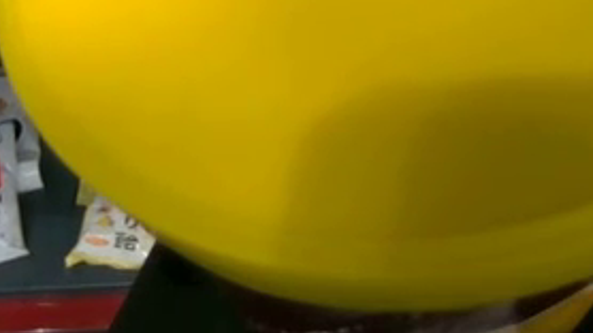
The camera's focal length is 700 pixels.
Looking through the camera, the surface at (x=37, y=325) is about 742 mm away.
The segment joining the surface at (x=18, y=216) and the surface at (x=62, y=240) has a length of 52 mm.
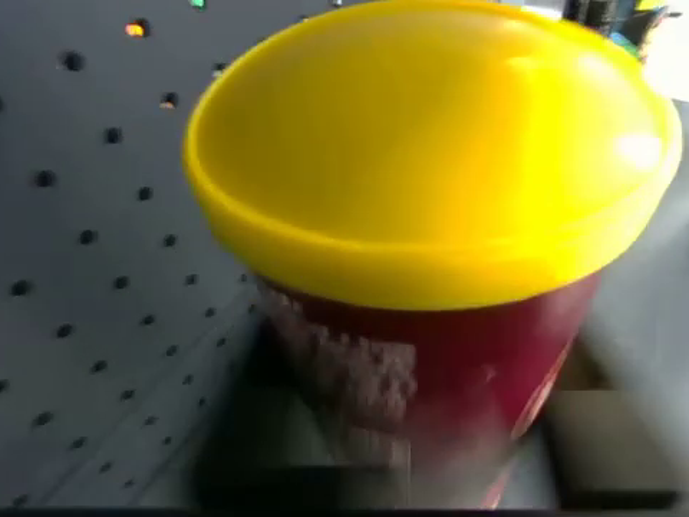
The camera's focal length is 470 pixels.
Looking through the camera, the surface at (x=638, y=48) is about 302 mm away.
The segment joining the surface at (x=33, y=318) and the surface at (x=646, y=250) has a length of 338 mm.
